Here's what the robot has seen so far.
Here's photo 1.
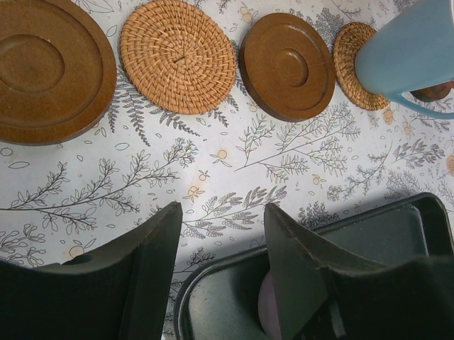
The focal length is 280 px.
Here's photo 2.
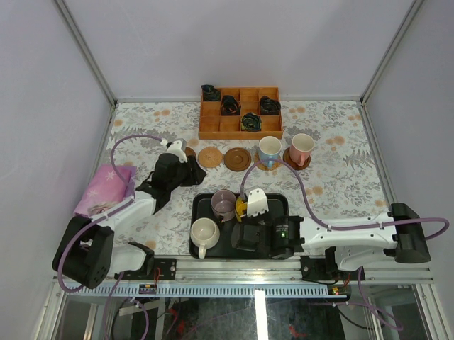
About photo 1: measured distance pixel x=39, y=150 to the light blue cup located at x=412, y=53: 32 centimetres
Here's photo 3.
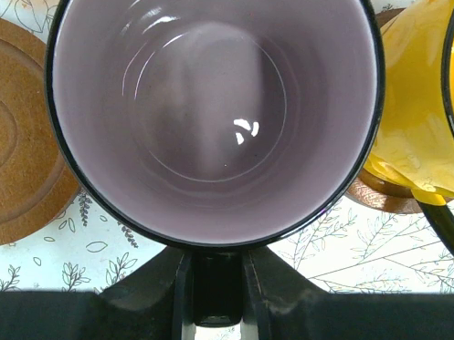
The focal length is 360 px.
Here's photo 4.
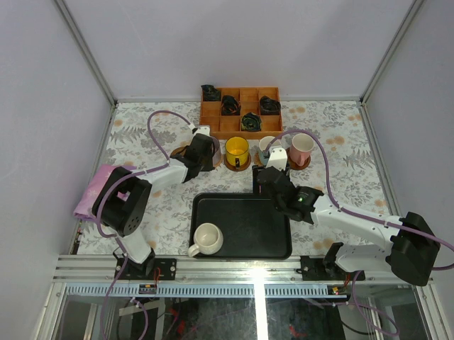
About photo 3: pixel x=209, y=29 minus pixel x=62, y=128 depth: 4 centimetres
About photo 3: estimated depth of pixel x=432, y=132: 11 centimetres
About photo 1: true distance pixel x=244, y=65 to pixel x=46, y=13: 15 centimetres
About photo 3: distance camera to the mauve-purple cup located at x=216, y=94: 13 centimetres
